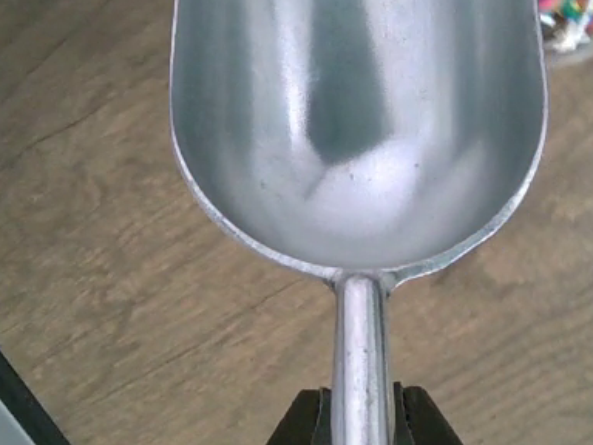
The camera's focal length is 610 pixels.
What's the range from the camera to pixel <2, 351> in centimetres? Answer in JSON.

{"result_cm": 32.1}

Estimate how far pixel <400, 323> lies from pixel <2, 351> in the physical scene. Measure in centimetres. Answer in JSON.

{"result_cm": 20.1}

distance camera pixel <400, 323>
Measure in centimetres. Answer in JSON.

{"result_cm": 27.3}

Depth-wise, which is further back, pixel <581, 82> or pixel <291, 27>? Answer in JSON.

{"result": "pixel <581, 82>"}

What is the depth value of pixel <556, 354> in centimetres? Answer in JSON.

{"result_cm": 25.9}

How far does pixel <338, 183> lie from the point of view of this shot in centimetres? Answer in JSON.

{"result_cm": 12.5}

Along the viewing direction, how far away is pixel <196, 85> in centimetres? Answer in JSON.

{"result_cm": 12.7}

